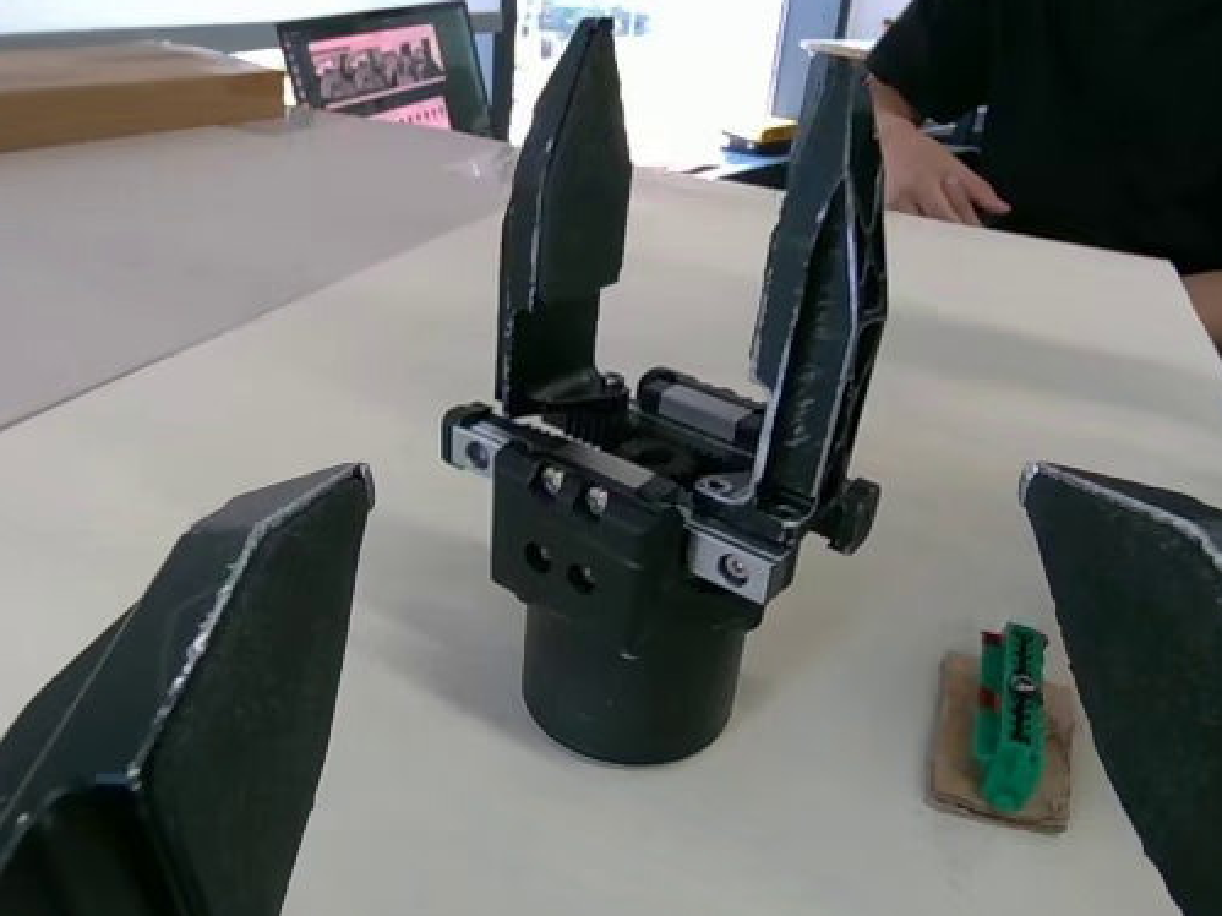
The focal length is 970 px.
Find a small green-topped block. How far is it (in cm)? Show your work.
Position in the image: (1007, 726)
Edges: (975, 716), (1044, 718)
Size in pixels = √((1044 - 975)² + (718 - 716)²) = 69 px
Physical size ≈ 1.4 cm
Depth = focal length × physical size / size in pixels = 970 × 1.4 / 69 = 19.7 cm
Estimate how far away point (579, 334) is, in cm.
19.8
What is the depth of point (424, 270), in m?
0.440
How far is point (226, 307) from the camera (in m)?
0.379
